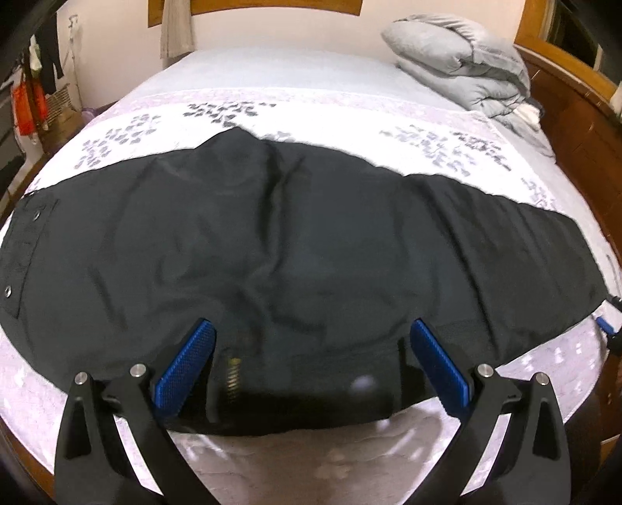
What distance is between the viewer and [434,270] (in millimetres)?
173

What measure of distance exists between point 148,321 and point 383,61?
63.71 inches

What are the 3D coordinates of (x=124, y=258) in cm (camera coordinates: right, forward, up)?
(-13.1, 12.9, -0.2)

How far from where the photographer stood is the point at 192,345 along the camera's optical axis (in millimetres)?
83

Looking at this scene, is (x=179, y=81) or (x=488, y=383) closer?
(x=488, y=383)

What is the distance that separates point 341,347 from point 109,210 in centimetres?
20.7

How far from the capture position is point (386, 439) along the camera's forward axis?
0.117 meters

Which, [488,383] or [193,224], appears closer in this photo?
[488,383]

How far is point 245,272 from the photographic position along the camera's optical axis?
5.60 inches

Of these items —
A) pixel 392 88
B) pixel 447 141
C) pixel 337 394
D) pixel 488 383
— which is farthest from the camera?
pixel 392 88

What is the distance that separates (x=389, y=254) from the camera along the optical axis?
0.172 metres

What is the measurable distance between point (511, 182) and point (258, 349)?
21.39 inches

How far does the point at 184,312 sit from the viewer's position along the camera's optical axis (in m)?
0.123

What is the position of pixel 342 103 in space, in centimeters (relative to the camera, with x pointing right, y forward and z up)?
(6.8, 46.5, 34.7)

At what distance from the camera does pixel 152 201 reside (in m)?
0.154

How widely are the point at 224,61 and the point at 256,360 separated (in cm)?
111.2

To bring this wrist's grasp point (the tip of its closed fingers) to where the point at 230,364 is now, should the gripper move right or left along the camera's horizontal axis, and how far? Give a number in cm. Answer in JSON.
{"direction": "left", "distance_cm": 4.3}

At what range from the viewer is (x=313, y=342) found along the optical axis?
130 millimetres

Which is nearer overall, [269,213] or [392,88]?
[269,213]

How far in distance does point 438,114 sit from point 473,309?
0.633 meters

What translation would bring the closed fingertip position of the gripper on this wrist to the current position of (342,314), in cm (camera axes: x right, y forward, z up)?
(1.8, 1.1, -0.1)

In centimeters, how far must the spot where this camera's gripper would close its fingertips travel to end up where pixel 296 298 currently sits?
1.7

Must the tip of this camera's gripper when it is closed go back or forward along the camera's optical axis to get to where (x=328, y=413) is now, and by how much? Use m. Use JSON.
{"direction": "back", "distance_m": 0.023}

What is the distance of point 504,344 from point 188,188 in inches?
11.13

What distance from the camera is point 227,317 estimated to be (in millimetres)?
127

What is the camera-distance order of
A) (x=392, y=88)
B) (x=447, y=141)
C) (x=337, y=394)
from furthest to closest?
1. (x=392, y=88)
2. (x=447, y=141)
3. (x=337, y=394)

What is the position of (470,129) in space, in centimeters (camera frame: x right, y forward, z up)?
(46.1, 51.5, 36.6)
